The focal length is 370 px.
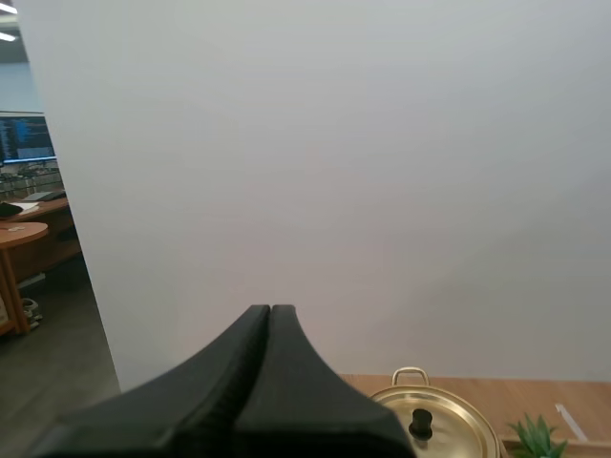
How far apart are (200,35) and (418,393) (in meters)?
0.585

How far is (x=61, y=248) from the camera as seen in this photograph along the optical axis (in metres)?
2.379

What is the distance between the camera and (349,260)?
60.5 centimetres

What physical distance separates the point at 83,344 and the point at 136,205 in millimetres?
1586

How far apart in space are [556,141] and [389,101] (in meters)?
0.245

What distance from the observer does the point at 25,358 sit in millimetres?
1723

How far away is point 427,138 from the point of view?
53.9cm

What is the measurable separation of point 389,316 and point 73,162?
1.883 feet

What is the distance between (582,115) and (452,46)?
0.208m

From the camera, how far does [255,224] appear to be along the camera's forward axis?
23.63 inches

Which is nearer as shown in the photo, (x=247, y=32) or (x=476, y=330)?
(x=247, y=32)

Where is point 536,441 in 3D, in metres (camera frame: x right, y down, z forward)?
(0.269, 0.259, 0.440)

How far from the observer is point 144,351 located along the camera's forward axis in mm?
696

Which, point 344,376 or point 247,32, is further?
point 344,376

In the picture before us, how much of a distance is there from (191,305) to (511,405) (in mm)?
548

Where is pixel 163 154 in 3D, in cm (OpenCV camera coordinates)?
(-22.7, -10.9, 57.5)

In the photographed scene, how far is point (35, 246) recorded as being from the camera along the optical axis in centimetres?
221.8

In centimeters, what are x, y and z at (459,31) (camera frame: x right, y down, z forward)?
(20.0, -25.9, 49.4)

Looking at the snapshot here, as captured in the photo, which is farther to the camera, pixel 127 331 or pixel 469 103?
pixel 127 331

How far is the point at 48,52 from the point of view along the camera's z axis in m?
0.541

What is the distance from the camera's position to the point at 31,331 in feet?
6.400
